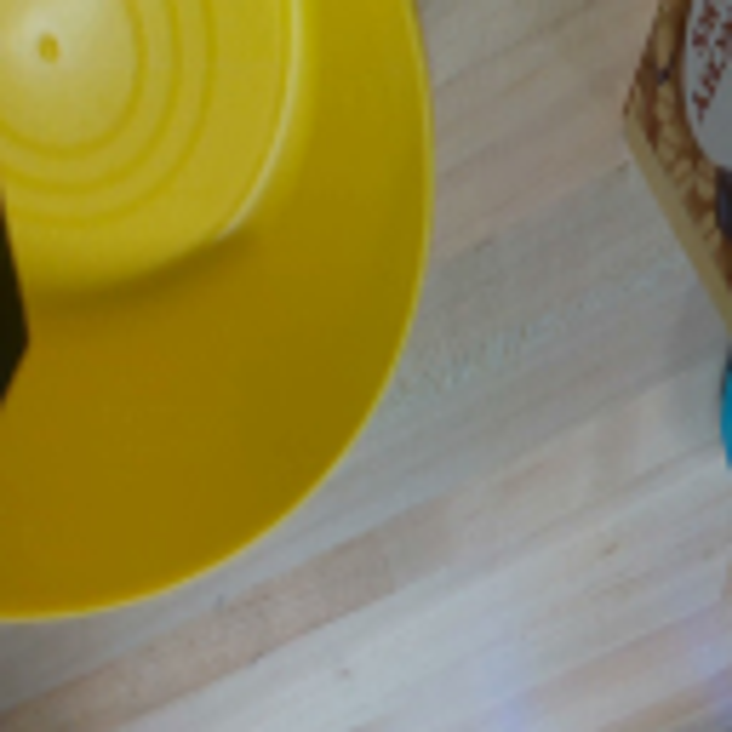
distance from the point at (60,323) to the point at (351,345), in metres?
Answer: approx. 0.064 m
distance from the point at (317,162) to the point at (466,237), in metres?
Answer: approx. 0.048 m
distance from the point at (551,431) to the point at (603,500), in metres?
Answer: approx. 0.044 m
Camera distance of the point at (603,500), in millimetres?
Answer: approx. 253 mm
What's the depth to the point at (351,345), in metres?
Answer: approx. 0.130 m
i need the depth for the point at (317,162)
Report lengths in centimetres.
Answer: approx. 14.0 cm
